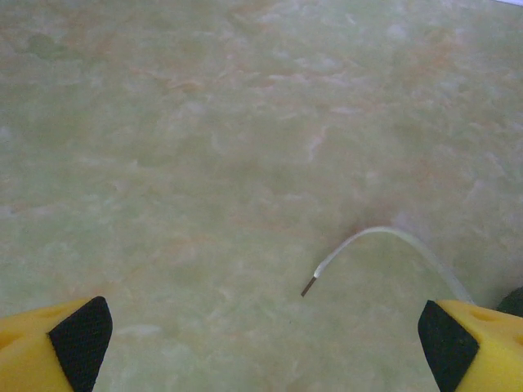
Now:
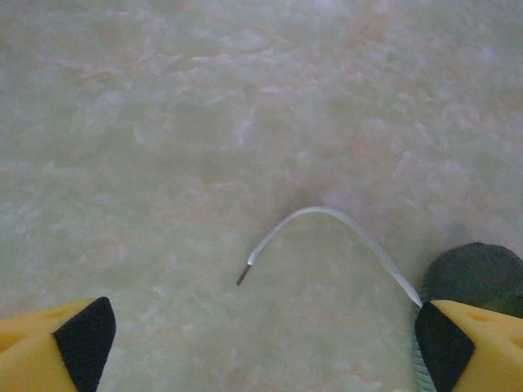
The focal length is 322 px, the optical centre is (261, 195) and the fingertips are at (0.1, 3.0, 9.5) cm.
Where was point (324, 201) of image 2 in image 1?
[392, 222]
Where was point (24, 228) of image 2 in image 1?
[107, 219]
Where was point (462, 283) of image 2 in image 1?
out of view
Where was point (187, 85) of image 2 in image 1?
[263, 100]
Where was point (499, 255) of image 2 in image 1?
out of view
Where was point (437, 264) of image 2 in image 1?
[509, 300]
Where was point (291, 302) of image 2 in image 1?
[354, 320]
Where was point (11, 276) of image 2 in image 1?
[93, 262]
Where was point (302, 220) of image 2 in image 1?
[369, 238]
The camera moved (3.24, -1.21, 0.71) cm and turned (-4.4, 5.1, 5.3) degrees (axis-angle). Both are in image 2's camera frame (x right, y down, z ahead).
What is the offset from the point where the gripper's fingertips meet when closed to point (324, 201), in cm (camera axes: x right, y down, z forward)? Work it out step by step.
Match in image 1: (392, 222)
Lens distortion: small
With the camera's turn undone = (392, 222) rotated by (4.4, -5.1, -5.3) degrees = (360, 186)
Parallax in x = 360 - 324 = 36 px
Pixels from centre = 360 - 261 = 99 px
Depth = (focal length × move right - pixels from centre × move ahead) / parallax = (322 × 3.24 - 99 × 0.71) / 36 = (1043.28 - 70.29) / 36 = 972.99 / 36 = 27.0 cm
Right of the camera = (x - centre x) × depth / focal length = (324 - 261) × 27.0 / 322 = 5.3 cm
Down from the camera = (y - centre y) × depth / focal length = (201 - 195) × 27.0 / 322 = 0.5 cm
Offset = (right, down, depth) - fingertips = (5.3, 0.5, 27.0) - (0.1, 3.0, 9.5) = (5.2, -2.5, 17.5) cm
Between the fingers? no
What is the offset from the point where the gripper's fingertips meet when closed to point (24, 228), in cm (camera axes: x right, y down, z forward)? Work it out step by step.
Match in image 1: (107, 219)
Lens distortion: small
With the camera's turn undone = (107, 219) rotated by (4.4, -5.1, -5.3) degrees = (73, 211)
Parallax in x = 73 - 24 = 49 px
Pixels from centre = 73 - 261 = -188 px
Depth = (focal length × move right - pixels from centre × move ahead) / parallax = (322 × 3.24 - (-188) × 0.71) / 49 = (1043.28 - (-133.48)) / 49 = 1176.76 / 49 = 24.0 cm
Right of the camera ≈ -17.9 cm
Down from the camera ≈ 2.4 cm
Offset = (right, down, depth) - fingertips = (-17.9, 2.4, 24.0) - (0.1, 3.0, 9.5) = (-18.0, -0.6, 14.5) cm
Between the fingers? no
